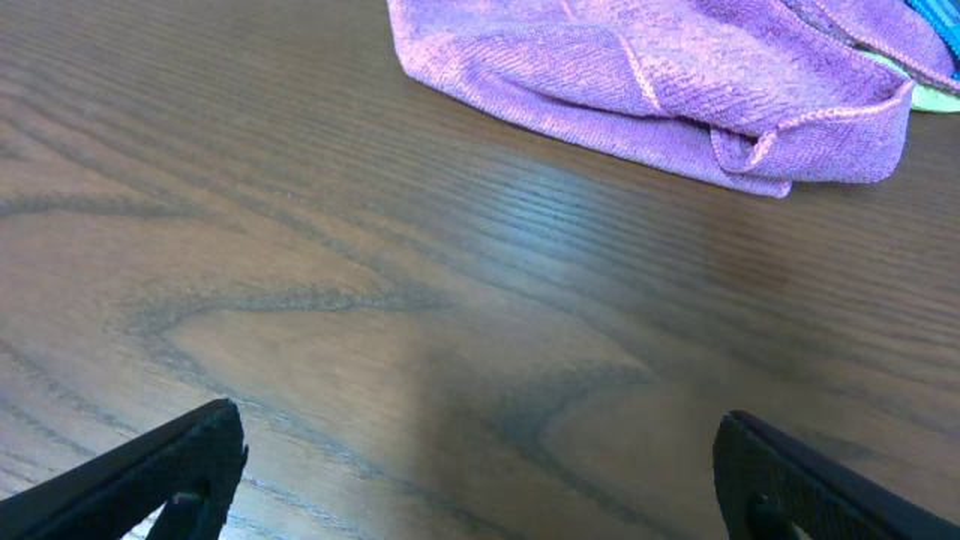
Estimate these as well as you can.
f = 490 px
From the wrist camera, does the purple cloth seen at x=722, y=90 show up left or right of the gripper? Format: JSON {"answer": "right"}
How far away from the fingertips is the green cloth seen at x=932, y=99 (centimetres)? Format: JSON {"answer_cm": 29.0}
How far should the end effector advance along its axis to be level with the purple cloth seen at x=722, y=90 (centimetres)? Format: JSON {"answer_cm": 13.0}
